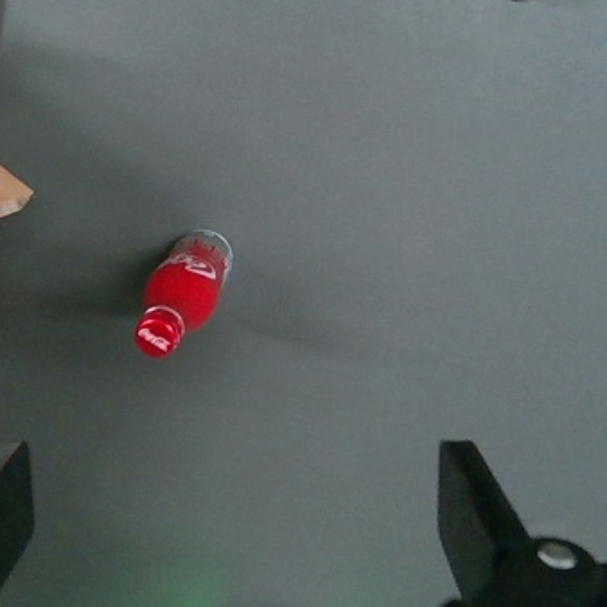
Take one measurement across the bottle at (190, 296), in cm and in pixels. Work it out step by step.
Actual size ≈ 5.1 cm
Edges: (150, 281), (215, 306)
Size in pixels = √((215 − 150)² + (306 − 281)²) = 70 px
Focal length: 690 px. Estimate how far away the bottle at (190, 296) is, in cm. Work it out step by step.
Distance from the camera = focal length × actual size / size in pixels = 690 × 5.1 / 70 = 50.3 cm
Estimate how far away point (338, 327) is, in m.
0.632
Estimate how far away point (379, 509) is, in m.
0.672
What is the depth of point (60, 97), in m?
0.595
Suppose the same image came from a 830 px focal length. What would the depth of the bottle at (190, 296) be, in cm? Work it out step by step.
Distance from the camera = focal length × actual size / size in pixels = 830 × 5.1 / 70 = 60.5 cm
